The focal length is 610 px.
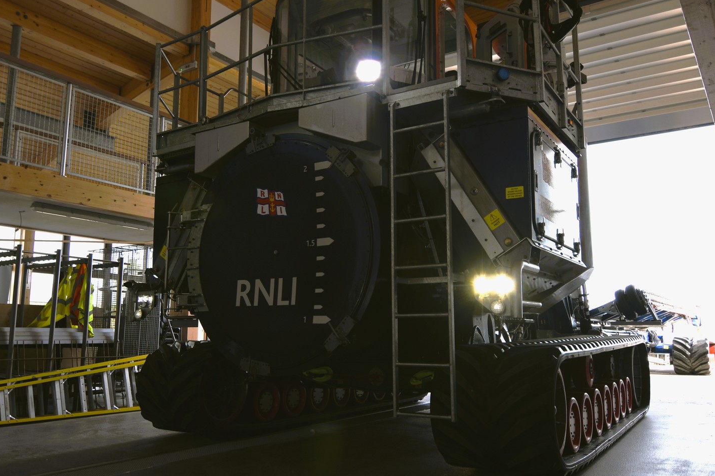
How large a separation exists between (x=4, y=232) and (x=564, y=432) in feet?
61.6

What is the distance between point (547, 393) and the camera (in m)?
3.96

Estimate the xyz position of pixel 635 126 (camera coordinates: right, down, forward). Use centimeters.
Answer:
(665, -266, 1456)

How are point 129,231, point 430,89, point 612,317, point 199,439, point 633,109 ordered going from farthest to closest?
point 633,109
point 129,231
point 612,317
point 199,439
point 430,89

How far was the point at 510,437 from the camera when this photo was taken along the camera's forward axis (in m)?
4.00

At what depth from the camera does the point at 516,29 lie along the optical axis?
574 cm

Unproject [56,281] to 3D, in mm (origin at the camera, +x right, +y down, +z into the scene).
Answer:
(-4143, 595, 8331)

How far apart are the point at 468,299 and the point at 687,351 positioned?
43.5 feet

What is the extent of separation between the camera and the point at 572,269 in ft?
20.2

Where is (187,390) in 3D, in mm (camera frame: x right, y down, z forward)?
(-1600, 1438, 5688)

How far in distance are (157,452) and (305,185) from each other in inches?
106

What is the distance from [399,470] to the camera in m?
4.59

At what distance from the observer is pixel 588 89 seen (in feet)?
44.4

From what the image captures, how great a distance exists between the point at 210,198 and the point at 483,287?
2.64 m

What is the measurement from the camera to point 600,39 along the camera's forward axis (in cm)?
1187

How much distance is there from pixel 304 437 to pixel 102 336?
4.96 m

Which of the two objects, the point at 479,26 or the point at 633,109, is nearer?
the point at 479,26

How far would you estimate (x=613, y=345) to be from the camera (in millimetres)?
6023

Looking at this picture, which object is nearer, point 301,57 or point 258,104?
point 258,104

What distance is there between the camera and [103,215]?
10.1m

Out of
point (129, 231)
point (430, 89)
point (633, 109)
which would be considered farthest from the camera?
point (633, 109)

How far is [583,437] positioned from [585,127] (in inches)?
472

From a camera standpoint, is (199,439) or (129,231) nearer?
(199,439)
